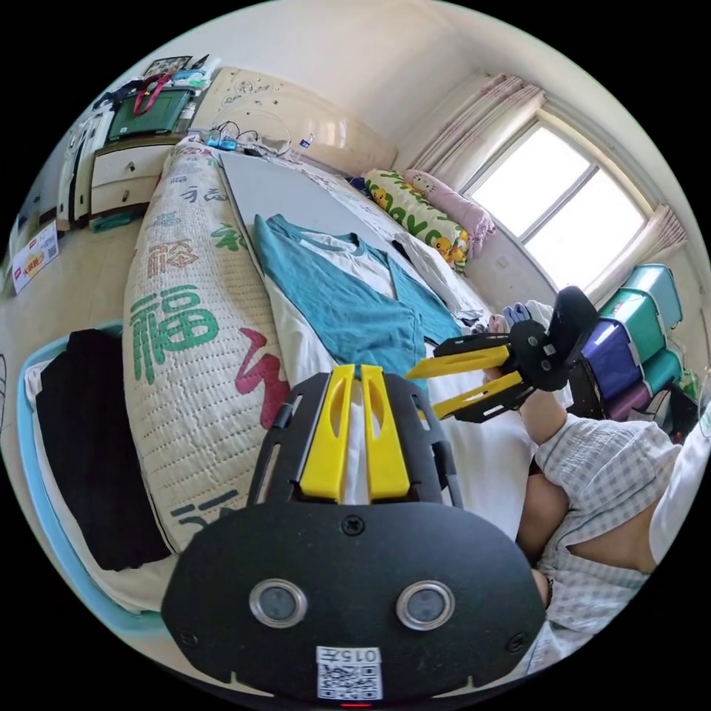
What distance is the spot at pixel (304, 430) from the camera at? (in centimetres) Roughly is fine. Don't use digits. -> Eight centimetres
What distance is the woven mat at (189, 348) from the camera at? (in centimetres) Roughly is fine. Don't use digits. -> Fourteen centimetres
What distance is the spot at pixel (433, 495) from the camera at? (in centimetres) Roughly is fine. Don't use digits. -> Six centimetres
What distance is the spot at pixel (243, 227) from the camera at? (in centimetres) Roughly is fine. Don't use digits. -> Twenty-six centimetres
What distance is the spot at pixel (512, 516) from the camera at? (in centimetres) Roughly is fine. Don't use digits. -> Eighteen centimetres
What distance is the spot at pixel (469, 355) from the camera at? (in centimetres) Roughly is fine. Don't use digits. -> Sixteen centimetres
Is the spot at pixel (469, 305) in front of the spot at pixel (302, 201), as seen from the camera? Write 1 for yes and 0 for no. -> 0
